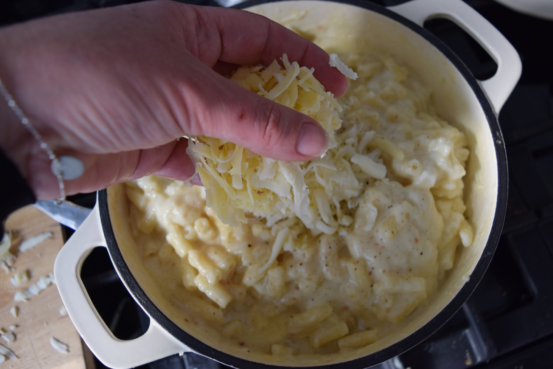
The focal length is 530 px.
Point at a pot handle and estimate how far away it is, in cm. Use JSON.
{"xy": [91, 317], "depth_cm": 32.1}
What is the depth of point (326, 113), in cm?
32.2
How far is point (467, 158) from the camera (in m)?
0.387
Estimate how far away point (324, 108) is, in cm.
32.1
